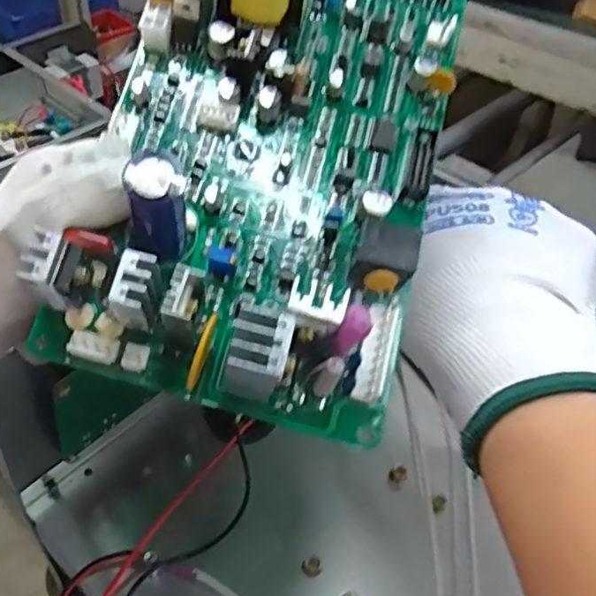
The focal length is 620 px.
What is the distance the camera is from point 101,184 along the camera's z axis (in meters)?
0.195

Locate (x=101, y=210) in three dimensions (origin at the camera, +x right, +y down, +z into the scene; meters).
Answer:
(-0.066, -0.029, 0.198)

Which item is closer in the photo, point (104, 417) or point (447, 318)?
point (447, 318)

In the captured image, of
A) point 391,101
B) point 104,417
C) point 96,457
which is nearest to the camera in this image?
point 391,101

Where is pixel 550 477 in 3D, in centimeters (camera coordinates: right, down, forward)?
(6.7, 4.9, 18.3)

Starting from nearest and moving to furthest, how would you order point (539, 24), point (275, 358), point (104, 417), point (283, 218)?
point (275, 358), point (283, 218), point (104, 417), point (539, 24)

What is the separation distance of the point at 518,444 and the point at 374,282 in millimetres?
63

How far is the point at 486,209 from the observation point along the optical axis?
0.889 ft

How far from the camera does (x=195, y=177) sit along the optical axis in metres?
0.221

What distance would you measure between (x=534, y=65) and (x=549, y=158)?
2.192ft

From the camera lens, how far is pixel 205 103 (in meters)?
0.226

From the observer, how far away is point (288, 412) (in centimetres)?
19.9

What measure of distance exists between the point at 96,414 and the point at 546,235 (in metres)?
0.205

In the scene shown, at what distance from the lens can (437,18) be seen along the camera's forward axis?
0.257 metres

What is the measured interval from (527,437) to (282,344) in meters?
0.080

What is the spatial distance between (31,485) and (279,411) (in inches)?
7.15

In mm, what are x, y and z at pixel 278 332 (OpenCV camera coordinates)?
(-6, 9, 165)

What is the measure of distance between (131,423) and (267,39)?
22.3cm

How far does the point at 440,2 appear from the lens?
0.851 ft

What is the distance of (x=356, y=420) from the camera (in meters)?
0.202

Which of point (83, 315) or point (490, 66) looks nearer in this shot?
point (83, 315)

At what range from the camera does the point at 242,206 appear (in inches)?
8.63
